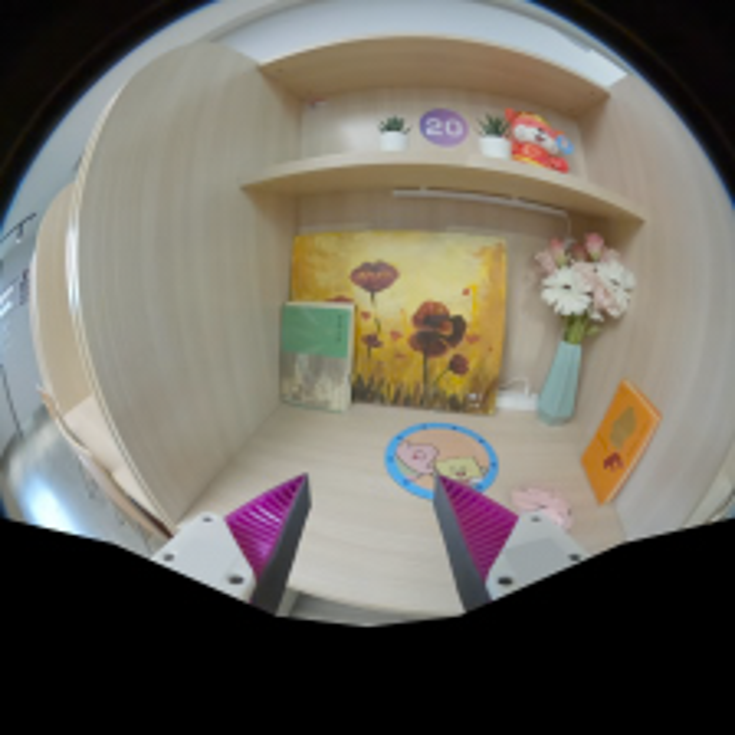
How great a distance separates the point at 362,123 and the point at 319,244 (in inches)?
13.71

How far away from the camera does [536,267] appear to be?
51.2cm

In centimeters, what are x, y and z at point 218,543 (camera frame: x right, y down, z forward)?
(-5.3, 6.2, 7.6)

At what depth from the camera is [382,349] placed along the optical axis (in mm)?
644

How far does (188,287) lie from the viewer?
0.36 m

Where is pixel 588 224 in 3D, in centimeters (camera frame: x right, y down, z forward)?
(53.5, -34.4, 46.4)

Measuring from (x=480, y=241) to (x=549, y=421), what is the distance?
0.43m

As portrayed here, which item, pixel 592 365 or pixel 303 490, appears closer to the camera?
pixel 303 490

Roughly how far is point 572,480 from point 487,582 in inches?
20.27

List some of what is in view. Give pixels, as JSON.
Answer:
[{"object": "round purple sign", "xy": [444, 126]}]

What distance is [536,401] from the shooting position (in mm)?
623

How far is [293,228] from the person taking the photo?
0.64 m

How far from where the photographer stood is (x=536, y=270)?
51.5 centimetres

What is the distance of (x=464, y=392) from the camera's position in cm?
61.5

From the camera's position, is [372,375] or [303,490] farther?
[372,375]

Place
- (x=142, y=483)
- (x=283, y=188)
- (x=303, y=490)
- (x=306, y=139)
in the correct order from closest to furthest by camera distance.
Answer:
1. (x=303, y=490)
2. (x=142, y=483)
3. (x=283, y=188)
4. (x=306, y=139)

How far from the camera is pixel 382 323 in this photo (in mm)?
632

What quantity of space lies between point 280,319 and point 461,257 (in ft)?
1.42
